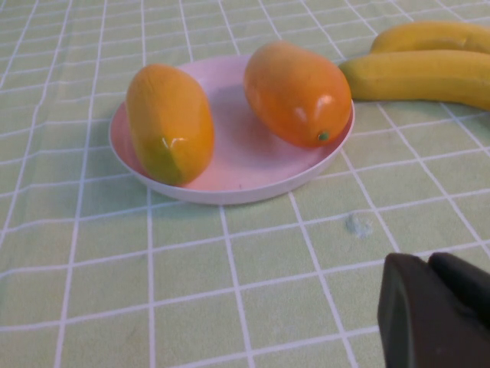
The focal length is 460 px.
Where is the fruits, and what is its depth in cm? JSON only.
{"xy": [170, 123], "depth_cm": 29.3}
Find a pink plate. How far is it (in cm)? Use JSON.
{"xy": [230, 146], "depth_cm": 37.4}
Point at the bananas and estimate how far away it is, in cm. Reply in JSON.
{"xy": [421, 75], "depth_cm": 37.9}
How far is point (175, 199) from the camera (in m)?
0.336
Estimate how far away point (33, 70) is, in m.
0.513
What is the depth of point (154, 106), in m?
0.303
